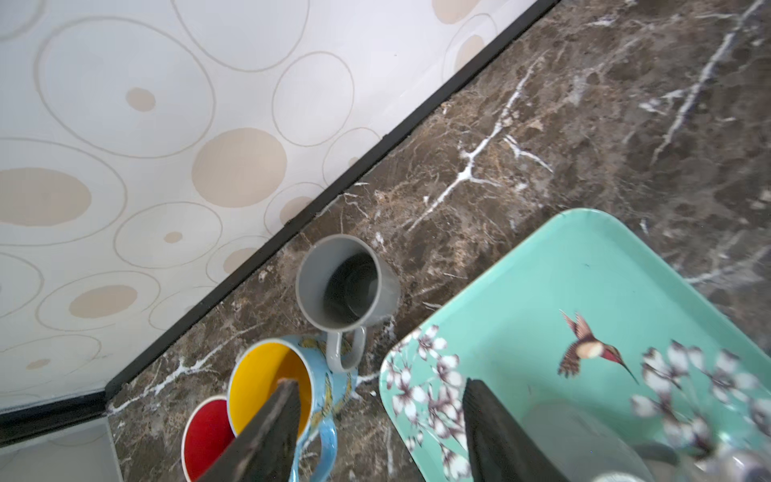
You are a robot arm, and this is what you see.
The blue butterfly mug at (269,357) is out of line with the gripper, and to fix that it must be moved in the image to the right.
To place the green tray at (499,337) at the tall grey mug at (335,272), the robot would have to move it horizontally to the left in the image.
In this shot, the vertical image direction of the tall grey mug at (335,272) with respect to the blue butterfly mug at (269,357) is up.
